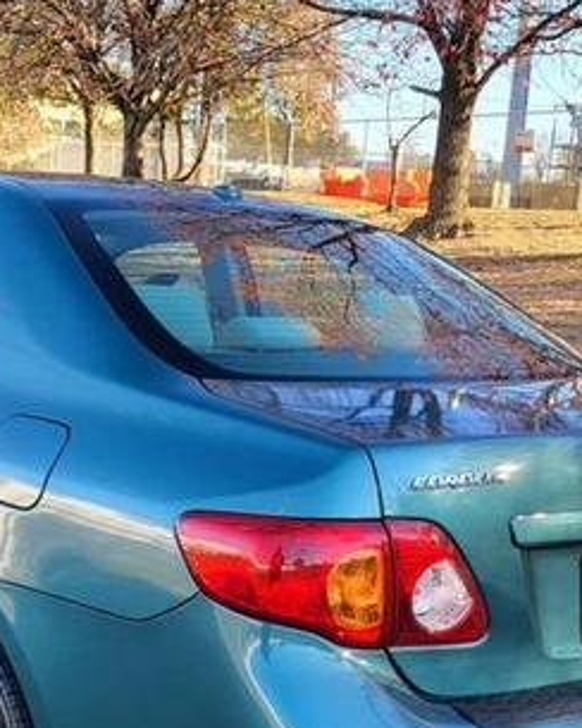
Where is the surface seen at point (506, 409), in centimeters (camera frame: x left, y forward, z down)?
(-42, 264, 9)

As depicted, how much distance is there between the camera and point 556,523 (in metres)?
2.40

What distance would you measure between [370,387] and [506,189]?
3822 cm

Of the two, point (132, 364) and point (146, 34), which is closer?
point (132, 364)

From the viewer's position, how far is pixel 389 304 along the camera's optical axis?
337 centimetres

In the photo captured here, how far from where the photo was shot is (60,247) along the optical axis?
2978mm

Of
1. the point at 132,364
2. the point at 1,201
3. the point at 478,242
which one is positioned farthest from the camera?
the point at 478,242

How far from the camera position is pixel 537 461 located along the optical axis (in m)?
2.41

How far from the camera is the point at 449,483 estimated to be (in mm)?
2284

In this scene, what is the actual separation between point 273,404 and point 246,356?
0.37 metres

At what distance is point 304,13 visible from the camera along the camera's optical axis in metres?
16.3

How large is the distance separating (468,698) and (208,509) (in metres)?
0.57

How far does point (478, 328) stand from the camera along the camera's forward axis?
11.3 ft

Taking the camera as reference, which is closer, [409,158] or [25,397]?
[25,397]

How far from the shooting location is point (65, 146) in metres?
36.5

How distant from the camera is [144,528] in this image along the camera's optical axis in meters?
2.35

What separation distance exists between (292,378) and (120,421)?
0.40 meters

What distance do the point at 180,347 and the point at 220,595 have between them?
27.3 inches

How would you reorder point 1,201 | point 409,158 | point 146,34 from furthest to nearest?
point 409,158
point 146,34
point 1,201

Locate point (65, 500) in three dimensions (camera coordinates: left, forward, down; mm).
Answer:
(436, 2512, 262)

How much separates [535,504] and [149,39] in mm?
13371

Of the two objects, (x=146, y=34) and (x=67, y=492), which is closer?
(x=67, y=492)

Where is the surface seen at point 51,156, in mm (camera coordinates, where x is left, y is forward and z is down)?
(6363, 35269, -5453)
